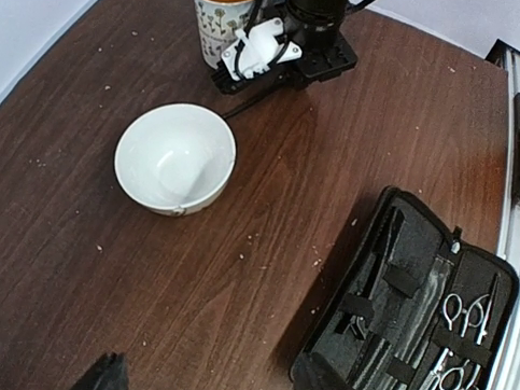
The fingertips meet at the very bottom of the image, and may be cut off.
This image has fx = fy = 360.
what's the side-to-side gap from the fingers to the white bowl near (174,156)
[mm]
That's 40 mm to the left.

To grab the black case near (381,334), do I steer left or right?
It's right for the black case near (381,334).

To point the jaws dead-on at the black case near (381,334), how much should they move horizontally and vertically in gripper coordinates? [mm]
Move 162 mm to the right and 165 mm down.

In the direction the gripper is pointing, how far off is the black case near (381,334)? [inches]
5.9 in or so.

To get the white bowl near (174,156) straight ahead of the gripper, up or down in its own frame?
Shift down.

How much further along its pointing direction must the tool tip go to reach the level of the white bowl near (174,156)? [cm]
Something like 31.0 cm.

